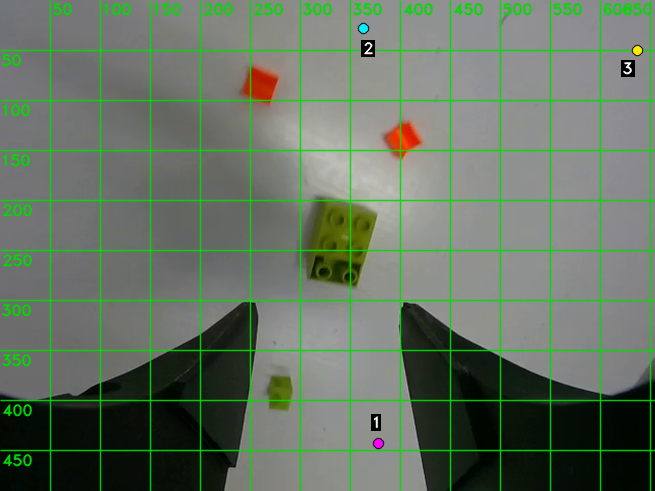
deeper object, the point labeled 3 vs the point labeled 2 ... the point labeled 3
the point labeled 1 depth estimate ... 30.8 centimeters
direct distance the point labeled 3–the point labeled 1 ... 32.7 centimeters
